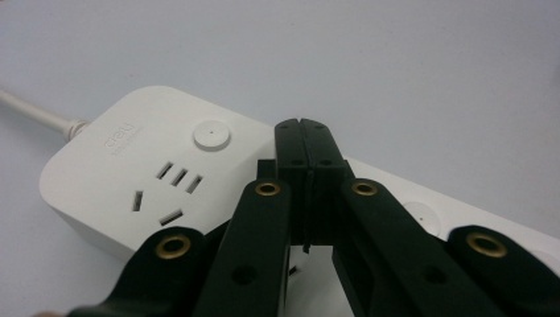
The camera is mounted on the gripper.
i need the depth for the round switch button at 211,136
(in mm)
The depth is 114 millimeters.
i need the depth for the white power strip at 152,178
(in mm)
The depth is 102 millimeters.
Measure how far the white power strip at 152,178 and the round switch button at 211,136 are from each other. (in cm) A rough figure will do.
About 3 centimeters apart.
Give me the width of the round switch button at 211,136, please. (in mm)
It's about 14 millimeters across.
